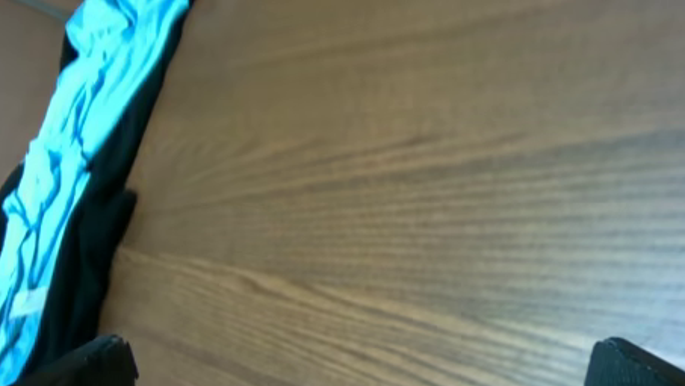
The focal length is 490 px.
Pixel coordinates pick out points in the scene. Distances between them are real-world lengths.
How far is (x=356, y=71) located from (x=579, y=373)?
285mm

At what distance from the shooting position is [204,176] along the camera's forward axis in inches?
19.81

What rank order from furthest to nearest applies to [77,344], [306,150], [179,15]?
[179,15] > [77,344] > [306,150]

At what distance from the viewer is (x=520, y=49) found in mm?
335

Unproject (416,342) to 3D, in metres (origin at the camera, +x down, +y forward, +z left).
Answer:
(0.095, 0.312, -0.048)

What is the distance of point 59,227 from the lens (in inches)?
23.26

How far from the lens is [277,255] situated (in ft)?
1.342

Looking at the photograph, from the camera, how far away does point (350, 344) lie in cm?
34.1

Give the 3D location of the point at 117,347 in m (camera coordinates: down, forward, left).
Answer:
(0.028, 0.092, 0.041)

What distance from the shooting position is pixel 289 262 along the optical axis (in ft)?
1.307

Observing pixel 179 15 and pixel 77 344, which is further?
pixel 179 15

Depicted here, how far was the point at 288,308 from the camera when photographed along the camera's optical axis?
0.384 m

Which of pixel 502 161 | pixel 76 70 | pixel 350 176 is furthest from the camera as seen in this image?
pixel 76 70

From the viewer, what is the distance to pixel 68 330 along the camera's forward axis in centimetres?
53.1

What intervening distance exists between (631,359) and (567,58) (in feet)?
0.910

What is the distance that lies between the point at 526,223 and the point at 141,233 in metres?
0.410

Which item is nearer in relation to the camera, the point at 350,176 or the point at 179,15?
the point at 350,176

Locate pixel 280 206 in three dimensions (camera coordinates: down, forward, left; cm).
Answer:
(1.1, 42.5, 5.3)

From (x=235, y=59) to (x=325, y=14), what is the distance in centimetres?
12.5

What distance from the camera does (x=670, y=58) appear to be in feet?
0.900

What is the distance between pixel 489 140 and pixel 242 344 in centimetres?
24.9

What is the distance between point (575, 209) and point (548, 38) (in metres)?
0.123

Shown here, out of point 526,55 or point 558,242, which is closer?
point 558,242
